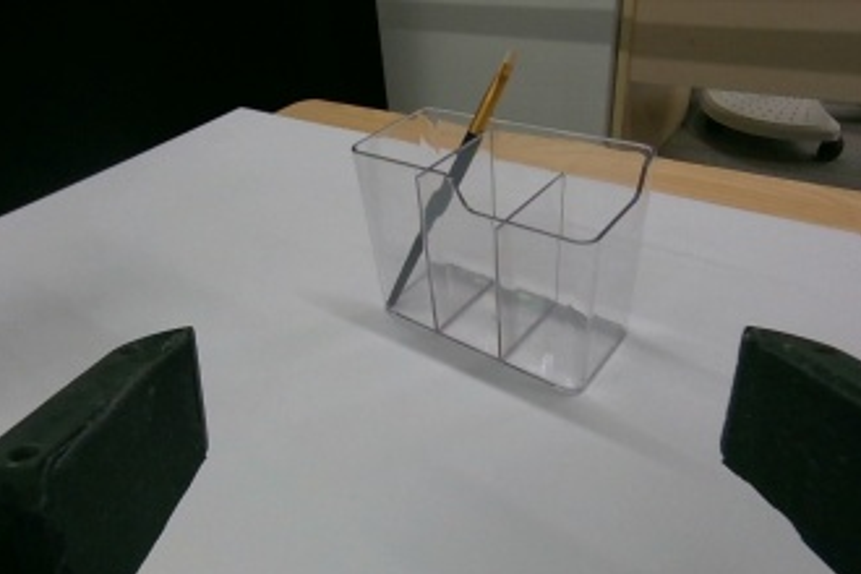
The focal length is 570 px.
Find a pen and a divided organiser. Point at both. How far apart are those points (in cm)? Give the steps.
Pen: pixel (437, 204), depth ≈ 25.2 cm
Divided organiser: pixel (491, 196), depth ≈ 30.2 cm
Difference across the image ≈ 3.4 cm
Depth difference = 30.2 − 25.2 = 5.0 cm
Straight-line distance = √(difference across the image² + depth difference²) = √(3.4² + 5.0²) = 6.0 cm
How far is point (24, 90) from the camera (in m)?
1.114
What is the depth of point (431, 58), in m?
1.622
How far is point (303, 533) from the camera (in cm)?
22.9
